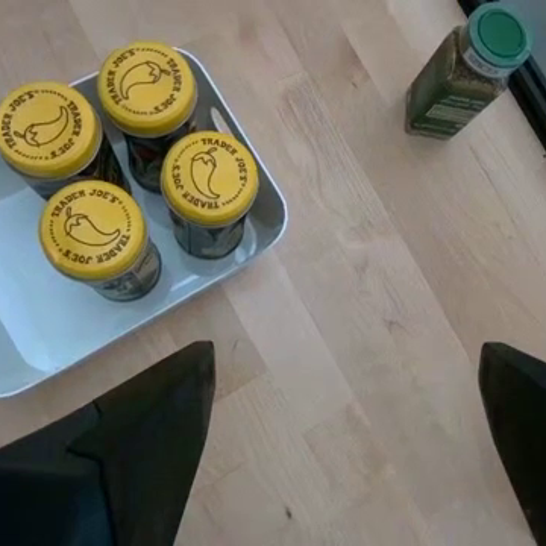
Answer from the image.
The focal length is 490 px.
With y measured upward from the image's bottom edge, is the y of the yellow-lidded spice jar at pixel (210, 176) greater than the y of the green-lidded jar at pixel (483, 52)?
A: yes
B: no
=> B
Would a left-to-right scan of this photo reach the yellow-lidded spice jar at pixel (210, 176) before the yellow lid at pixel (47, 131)?
A: no
B: yes
=> A
In which direction, leftward or rightward from the camera, would a sideways sweep of the green-lidded jar at pixel (483, 52) bring it into contact with the yellow lid?
A: rightward
B: leftward
=> B
If you had to nudge the green-lidded jar at pixel (483, 52) out of the gripper's reach, which direction, left or right, in the camera frame would you nudge it?
A: right
B: left
=> A
